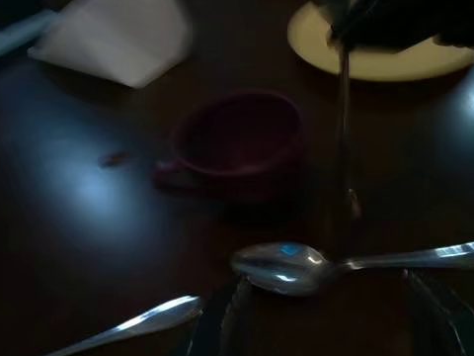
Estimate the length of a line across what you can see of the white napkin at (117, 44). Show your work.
Actual span ≈ 17.3 cm
Opposite edges: (36, 44), (191, 44)
Apparent span = 191 - 36 = 155 px
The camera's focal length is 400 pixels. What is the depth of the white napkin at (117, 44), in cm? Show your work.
Distance from the camera = focal length × actual span / apparent span = 400 × 17.3 / 155 = 44.6 cm
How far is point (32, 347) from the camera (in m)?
0.251
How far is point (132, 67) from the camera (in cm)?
44.5
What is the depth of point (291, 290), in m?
0.246
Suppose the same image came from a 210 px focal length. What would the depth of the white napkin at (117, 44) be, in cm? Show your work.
Distance from the camera = focal length × actual span / apparent span = 210 × 17.3 / 155 = 23.4 cm
